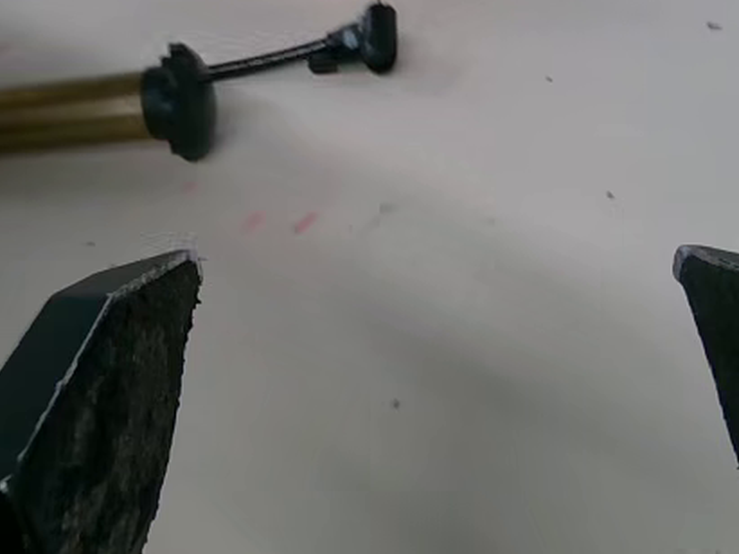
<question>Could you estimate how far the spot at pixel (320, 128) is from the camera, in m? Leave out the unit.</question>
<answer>0.28</answer>
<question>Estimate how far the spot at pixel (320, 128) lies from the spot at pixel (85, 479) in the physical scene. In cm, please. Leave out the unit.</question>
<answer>22</answer>
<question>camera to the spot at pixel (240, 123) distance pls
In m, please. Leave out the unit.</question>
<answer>0.28</answer>
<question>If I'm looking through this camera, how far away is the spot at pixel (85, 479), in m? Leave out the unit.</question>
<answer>0.07</answer>
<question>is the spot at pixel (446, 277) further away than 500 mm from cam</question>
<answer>No.</answer>
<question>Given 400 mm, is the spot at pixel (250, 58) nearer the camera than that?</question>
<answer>Yes.</answer>
